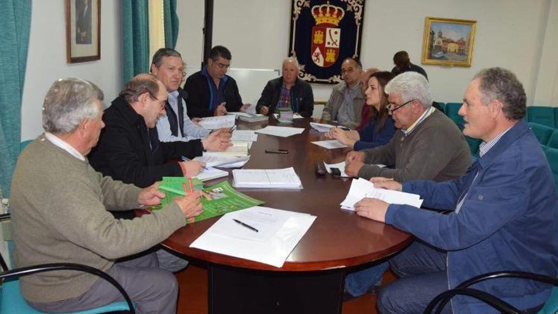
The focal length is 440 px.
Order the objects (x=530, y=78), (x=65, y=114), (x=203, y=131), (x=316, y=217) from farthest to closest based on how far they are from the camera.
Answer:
(x=530, y=78), (x=203, y=131), (x=316, y=217), (x=65, y=114)

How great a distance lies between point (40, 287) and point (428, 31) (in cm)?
641

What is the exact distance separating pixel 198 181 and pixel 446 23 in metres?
5.94

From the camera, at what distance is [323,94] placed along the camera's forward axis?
668 cm

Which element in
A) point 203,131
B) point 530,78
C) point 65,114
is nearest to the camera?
point 65,114

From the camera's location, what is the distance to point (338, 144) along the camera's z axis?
10.2ft

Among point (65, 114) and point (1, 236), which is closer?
point (65, 114)

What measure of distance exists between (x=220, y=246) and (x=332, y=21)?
5.59 metres

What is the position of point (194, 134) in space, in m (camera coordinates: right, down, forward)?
(-0.62, -0.17, 3.22)

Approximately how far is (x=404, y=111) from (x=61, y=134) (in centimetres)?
167

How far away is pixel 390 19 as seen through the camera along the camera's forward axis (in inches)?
257

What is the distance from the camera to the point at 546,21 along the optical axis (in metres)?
6.71

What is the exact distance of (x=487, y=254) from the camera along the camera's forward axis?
5.10ft

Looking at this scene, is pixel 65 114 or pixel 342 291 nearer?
pixel 65 114

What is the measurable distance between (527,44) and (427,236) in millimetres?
6628

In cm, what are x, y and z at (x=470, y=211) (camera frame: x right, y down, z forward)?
(66, 19, 151)

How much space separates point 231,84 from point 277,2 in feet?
7.27

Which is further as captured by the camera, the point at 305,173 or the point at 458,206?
the point at 305,173

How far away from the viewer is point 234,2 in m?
6.21

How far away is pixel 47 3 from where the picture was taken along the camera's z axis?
232 cm

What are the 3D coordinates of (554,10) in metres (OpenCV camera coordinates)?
(4.19, -2.23, 6.64)

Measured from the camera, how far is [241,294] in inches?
69.4

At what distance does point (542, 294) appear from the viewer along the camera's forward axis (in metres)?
1.56
